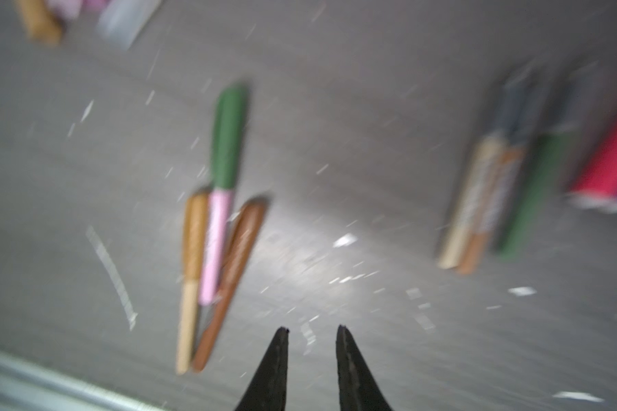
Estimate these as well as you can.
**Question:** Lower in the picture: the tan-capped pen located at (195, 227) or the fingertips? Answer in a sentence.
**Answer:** The fingertips are lower in the picture.

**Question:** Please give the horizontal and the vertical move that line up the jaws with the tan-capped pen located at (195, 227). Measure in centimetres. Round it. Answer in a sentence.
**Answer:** Along its own axes, the gripper should go toward the tan-capped pen located at (195, 227) by 8 cm left and 1 cm up.

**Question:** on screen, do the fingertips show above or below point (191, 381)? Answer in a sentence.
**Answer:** The fingertips appear above point (191, 381) in the image.

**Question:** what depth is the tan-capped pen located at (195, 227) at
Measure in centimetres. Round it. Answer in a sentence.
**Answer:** Judging by eye, the tan-capped pen located at (195, 227) is 15 cm from the camera.

